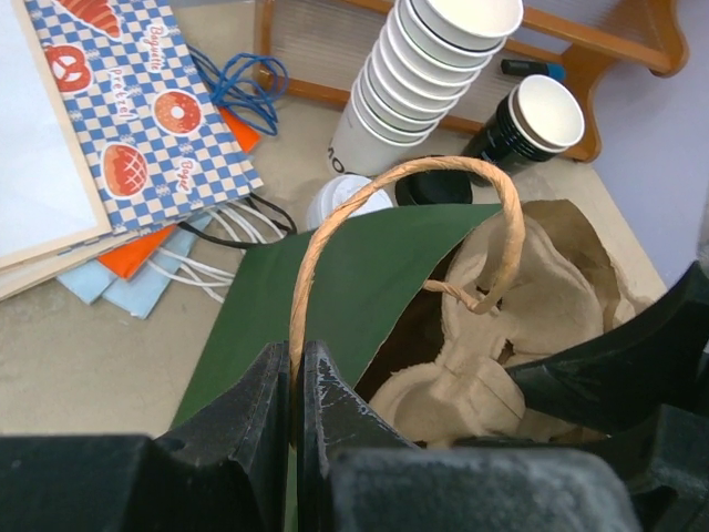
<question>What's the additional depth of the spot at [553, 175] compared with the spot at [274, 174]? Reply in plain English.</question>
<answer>The spot at [553, 175] is farther from the camera than the spot at [274, 174] by 0.181 m.</answer>
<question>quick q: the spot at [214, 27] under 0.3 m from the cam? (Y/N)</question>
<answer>N</answer>
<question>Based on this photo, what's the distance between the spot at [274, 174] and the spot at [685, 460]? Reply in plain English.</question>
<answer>A string stretched from the spot at [274, 174] to the spot at [685, 460] would measure 0.451 m.</answer>
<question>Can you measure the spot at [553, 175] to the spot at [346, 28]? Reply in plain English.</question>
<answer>As the crow flies, the spot at [553, 175] to the spot at [346, 28] is 0.352 m.</answer>
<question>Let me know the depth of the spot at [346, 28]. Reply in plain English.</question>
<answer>The image puts the spot at [346, 28] at a depth of 0.623 m.</answer>
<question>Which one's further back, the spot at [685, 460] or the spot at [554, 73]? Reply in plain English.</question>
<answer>Between the spot at [685, 460] and the spot at [554, 73], the object deeper in the scene is the spot at [554, 73].</answer>
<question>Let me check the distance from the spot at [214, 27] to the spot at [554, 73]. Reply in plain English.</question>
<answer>The real-world distance between the spot at [214, 27] and the spot at [554, 73] is approximately 0.492 m.</answer>
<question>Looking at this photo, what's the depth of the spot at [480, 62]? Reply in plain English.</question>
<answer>In this image, the depth of the spot at [480, 62] is roughly 0.375 m.</answer>
